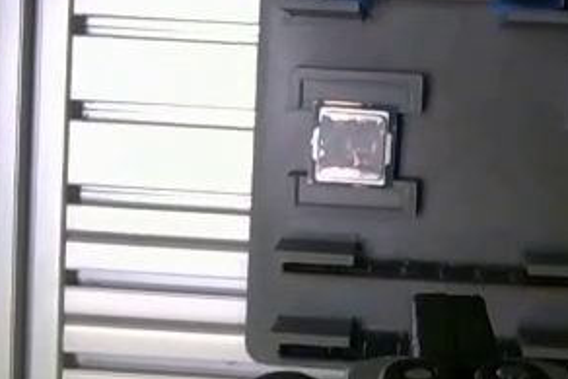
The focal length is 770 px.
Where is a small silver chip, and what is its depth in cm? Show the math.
Pixel: (351, 138)
Opposite edges: (311, 142), (393, 146)
Size in the image = sqrt((393 - 311)**2 + (146 - 142)**2) = 82 px
True size ~ 3.5 cm
Depth = focal length * true size / size in the image = 770 * 3.5 / 82 = 32.9 cm
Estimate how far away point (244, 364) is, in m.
0.359
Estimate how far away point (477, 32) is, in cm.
34.1
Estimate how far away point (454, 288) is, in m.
0.344
